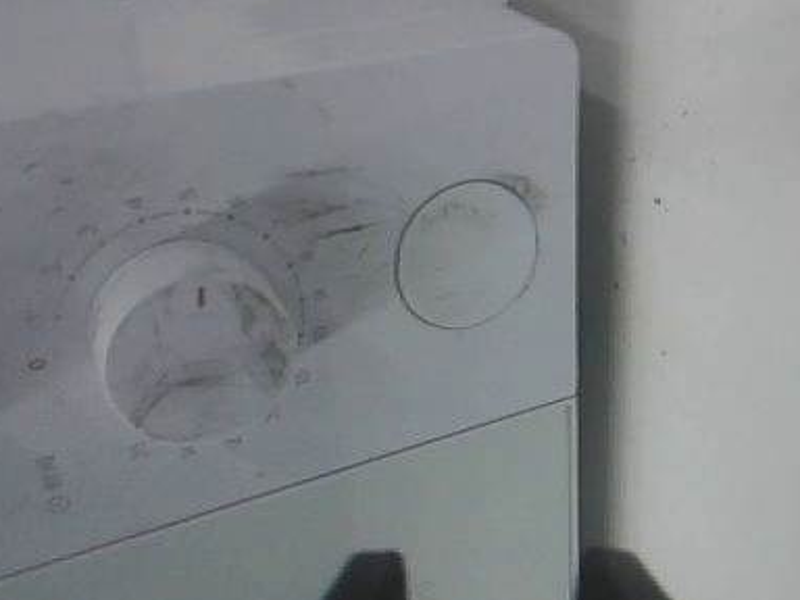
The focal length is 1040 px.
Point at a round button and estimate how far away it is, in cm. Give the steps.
Pixel: (469, 242)
Endpoints: (466, 184), (466, 328)
Apparent size = 328 − 184 = 144 px
True size ≈ 3.4 cm
Depth = focal length × true size ÷ apparent size = 1040 × 3.4 ÷ 144 = 24.6 cm
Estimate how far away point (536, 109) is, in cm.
22.6
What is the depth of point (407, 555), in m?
0.265
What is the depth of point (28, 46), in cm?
22.5
